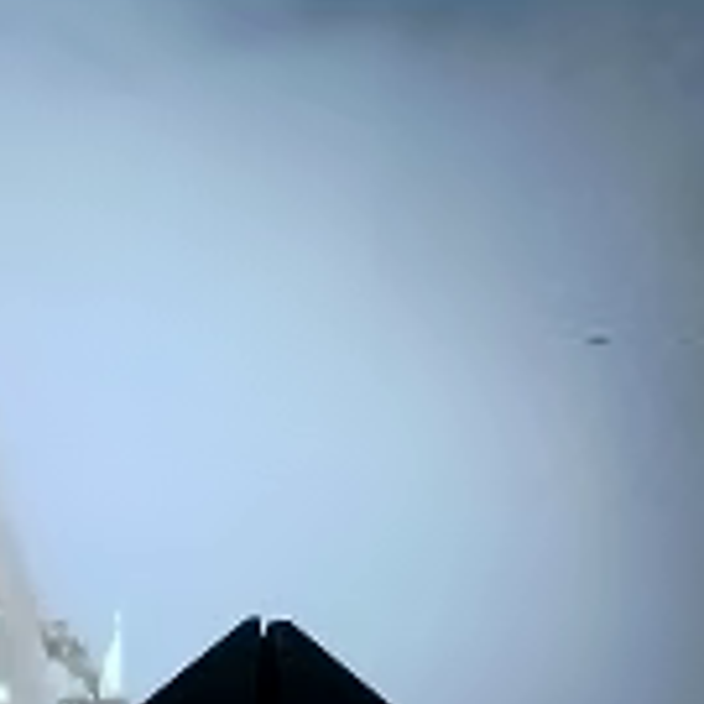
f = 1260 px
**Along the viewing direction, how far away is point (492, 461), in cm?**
47.5

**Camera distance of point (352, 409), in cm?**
46.5

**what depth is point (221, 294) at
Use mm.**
460

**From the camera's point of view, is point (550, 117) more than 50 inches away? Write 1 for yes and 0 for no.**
0

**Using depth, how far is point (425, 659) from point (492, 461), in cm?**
7.8

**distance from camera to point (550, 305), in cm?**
48.7

